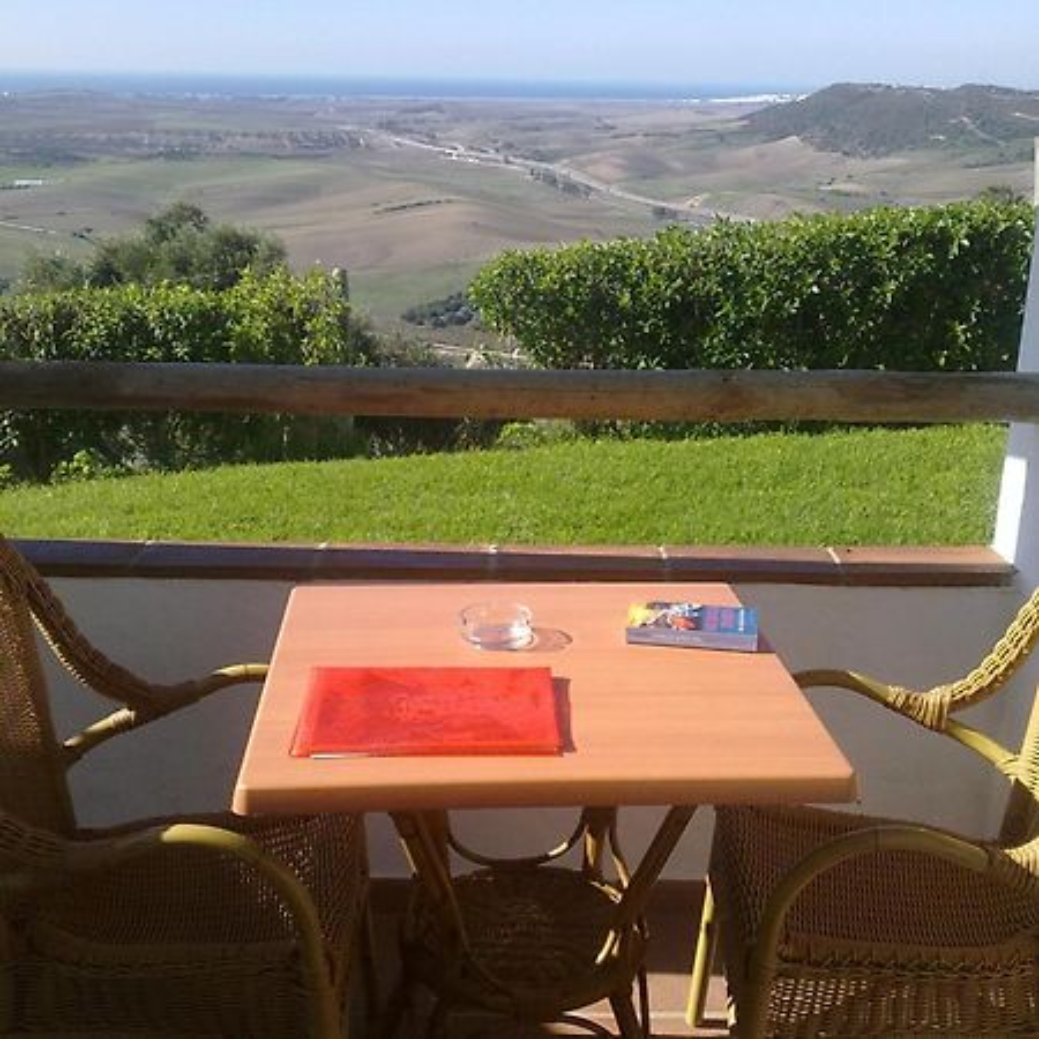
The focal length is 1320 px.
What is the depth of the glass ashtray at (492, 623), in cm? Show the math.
Edge pixels: (460, 626), (533, 626)
Physical span ≈ 11.7 cm
Apparent span = 533 - 460 = 73 px
Distance = focal length × physical span / apparent span = 1320 × 11.7 / 73 = 211.6 cm
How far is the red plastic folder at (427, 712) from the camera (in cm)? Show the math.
Edge pixels: (300, 712), (561, 712)
Physical span ≈ 35.7 cm
Apparent span = 561 - 300 = 261 px
Distance = focal length × physical span / apparent span = 1320 × 35.7 / 261 = 180.6 cm
